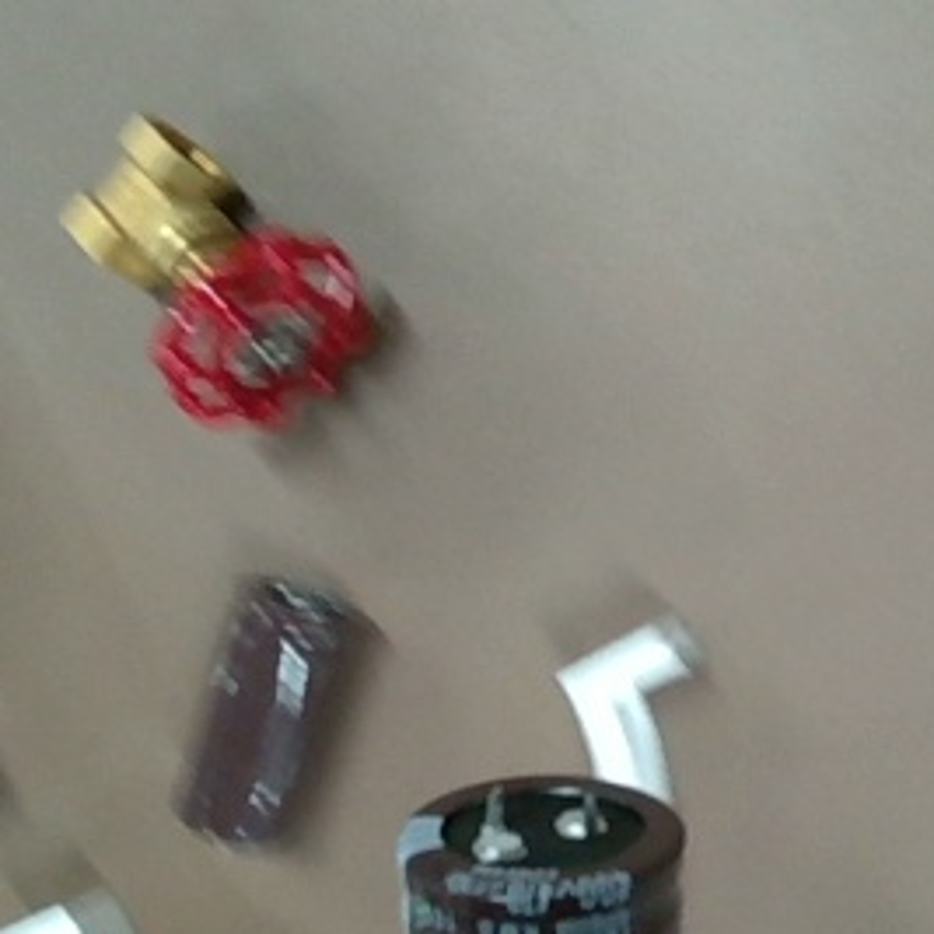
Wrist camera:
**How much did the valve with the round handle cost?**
The photo can't show what the valve cost, so I can't tell.

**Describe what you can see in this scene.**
Several hardware parts lie on a plain greyish-brown surface, and the image is somewhat blurry. There is a brass valve with a red handwheel, two dark cylindrical components that look like capacitors, and a bent white piece. Part of another white object shows in the bottom left corner.

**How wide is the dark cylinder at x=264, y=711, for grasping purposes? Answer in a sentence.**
The physical width of the dark cylinder at x=264, y=711 comes out to 33 mm.

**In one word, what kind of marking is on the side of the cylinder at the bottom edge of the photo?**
Text

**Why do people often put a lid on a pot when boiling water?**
A lid traps heat and steam, so the water boils faster.

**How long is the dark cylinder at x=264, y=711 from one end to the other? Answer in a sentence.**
Taking its longest dimension, the dark cylinder at x=264, y=711 measures about 67 mm.

